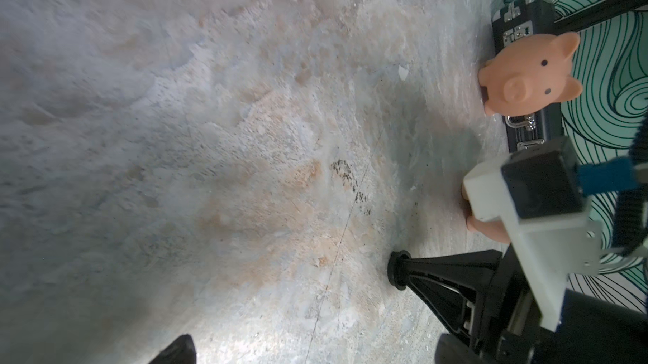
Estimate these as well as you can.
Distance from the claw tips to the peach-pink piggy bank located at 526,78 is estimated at 44.8 cm.
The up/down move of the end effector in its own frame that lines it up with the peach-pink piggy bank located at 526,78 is 8.6 cm up.
